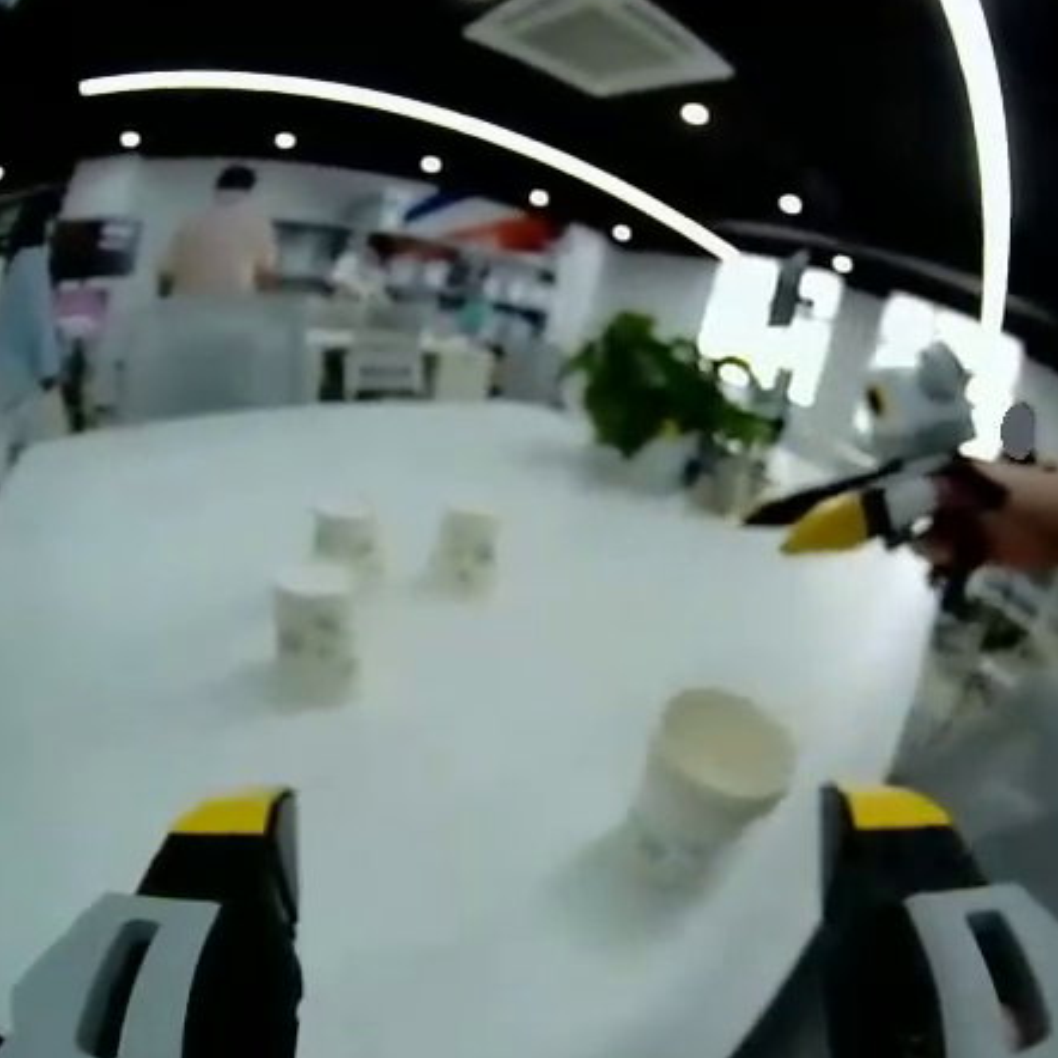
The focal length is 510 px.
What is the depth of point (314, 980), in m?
0.154
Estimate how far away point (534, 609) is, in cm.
46.5
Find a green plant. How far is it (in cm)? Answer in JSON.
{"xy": [649, 384], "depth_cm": 74.6}
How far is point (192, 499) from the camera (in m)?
0.519
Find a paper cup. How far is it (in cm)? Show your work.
Location: (463, 563)
Endpoints: (463, 508), (463, 594)
Apparent size = 594 − 508 = 86 px
True size ≈ 7.7 cm
Depth = focal length × true size / apparent size = 510 × 7.7 / 86 = 45.7 cm
